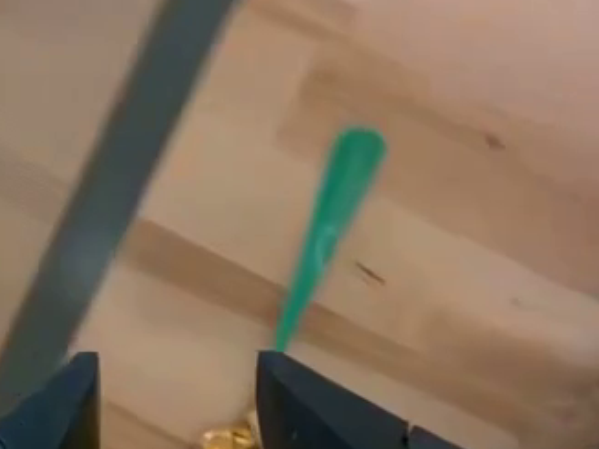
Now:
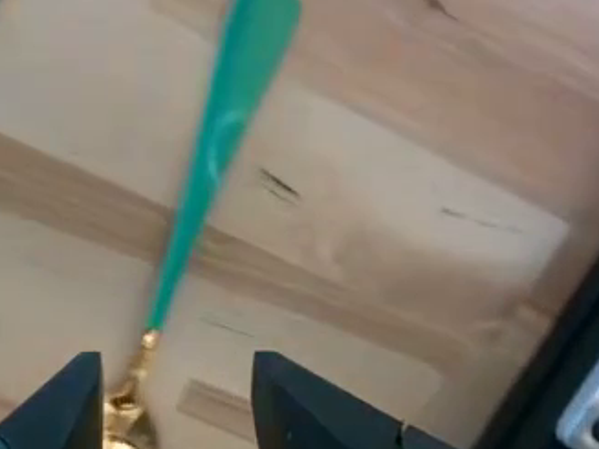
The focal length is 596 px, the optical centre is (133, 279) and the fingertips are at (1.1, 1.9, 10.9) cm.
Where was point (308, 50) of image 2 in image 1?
[395, 177]
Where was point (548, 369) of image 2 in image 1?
out of view
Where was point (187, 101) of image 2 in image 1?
[300, 209]
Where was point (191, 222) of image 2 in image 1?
[299, 297]
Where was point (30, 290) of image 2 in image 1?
[178, 343]
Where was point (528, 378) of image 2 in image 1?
out of view
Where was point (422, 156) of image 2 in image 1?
[493, 258]
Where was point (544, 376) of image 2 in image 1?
out of view
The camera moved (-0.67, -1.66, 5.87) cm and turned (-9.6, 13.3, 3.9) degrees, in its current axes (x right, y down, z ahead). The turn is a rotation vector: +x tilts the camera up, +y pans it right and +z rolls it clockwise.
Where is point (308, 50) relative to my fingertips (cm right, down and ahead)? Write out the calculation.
In image 1: (395, 177)
Lens distortion: small
Corrected for the turn = (395, 177) rotated by (9.6, -13.3, -3.9) degrees = (240, 68)
Parallax in x = 240 − 308 = -68 px
Pixels from centre = 240 − 133 = 107 px
Depth = (focal length × move right − pixels from centre × move ahead) / parallax = (596 × (-0.67) − 107 × 5.87) / (-68) = (-399.32 − 628.09) / (-68) = -1027.41 / (-68) = 15.1 cm
Right of the camera = (x − centre x) × depth / focal length = (308 − 133) × 15.1 / 596 = 4.4 cm
Down from the camera = (y − centre y) × depth / focal length = (50 − 279) × 15.1 / 596 = -5.8 cm
From the fingertips = (right, down, depth) − fingertips = (4.4, -5.8, 15.1) − (1.1, 1.9, 10.9) = (3.3, -7.7, 4.2) cm
Would the fingertips close on that exact spot? no
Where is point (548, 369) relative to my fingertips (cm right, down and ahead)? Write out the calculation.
In image 1: out of view, so can't triangulate
Depth by eye ≈ 16.8 cm
Right of the camera ≈ 11.9 cm
Down from the camera ≈ 2.6 cm
From the fingertips = (right, down, depth) − fingertips = (11.9, 2.6, 16.8) − (1.1, 1.9, 10.9) = (10.8, 0.7, 5.9) cm
Would the fingertips close on that exact spot? no
